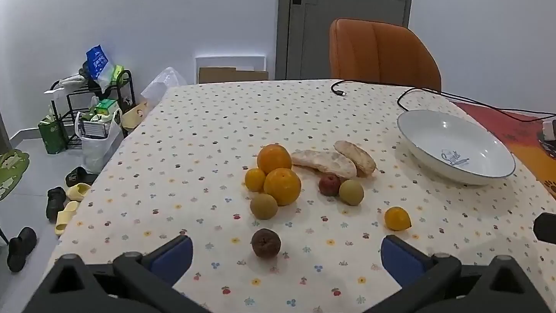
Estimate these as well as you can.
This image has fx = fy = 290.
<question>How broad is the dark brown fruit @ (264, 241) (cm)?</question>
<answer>It measures about 2.6cm.</answer>
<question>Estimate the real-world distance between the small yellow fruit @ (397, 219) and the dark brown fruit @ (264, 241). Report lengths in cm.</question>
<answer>It's about 13.7cm.</answer>
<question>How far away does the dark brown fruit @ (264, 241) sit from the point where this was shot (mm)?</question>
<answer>Around 242mm.</answer>
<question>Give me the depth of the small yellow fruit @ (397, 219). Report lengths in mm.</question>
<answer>Maybe 277mm.</answer>
